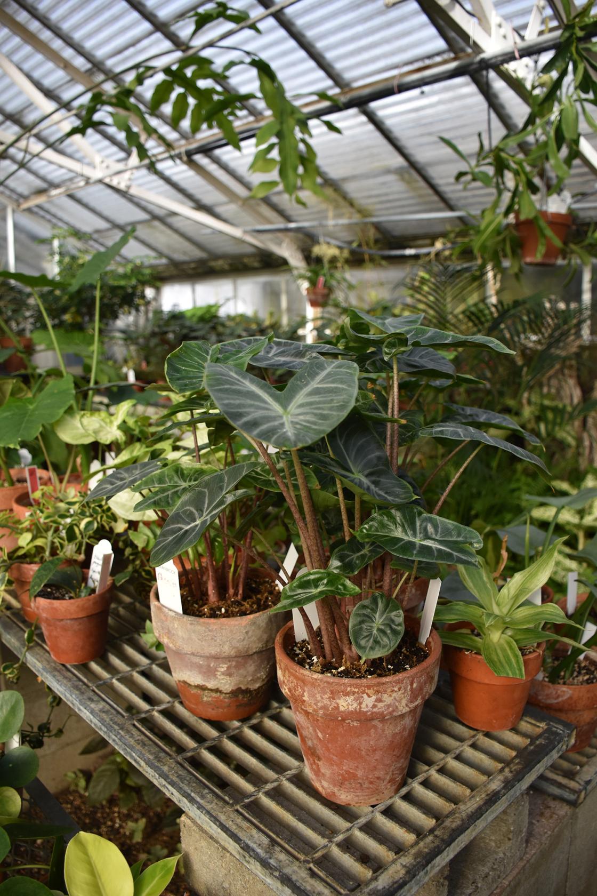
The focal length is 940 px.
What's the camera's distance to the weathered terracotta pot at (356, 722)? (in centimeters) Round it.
Estimated at 88 cm.

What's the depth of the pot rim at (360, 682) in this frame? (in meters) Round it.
Depth: 0.87 m.

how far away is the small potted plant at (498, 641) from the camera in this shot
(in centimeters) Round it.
Around 99 cm.

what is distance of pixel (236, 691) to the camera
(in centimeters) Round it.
105 cm from the camera.

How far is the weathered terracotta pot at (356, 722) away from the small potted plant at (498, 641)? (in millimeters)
Close to 196 mm.

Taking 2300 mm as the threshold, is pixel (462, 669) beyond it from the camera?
no

